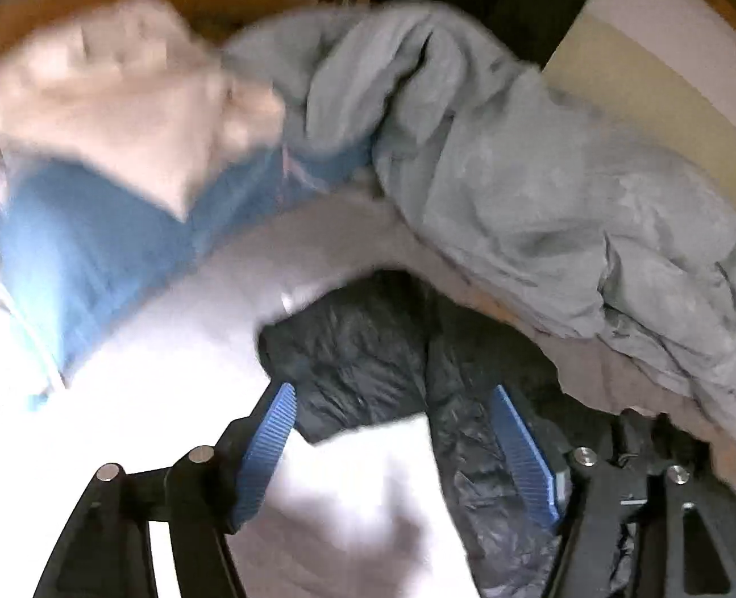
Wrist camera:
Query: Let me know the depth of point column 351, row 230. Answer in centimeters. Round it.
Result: 41 centimeters
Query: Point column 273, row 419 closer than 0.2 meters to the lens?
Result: yes
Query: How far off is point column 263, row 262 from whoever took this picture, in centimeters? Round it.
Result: 32 centimeters
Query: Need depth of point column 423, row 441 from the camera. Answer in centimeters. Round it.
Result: 24 centimeters
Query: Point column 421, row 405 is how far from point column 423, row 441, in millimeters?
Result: 28 millimeters
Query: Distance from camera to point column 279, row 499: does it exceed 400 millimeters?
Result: no
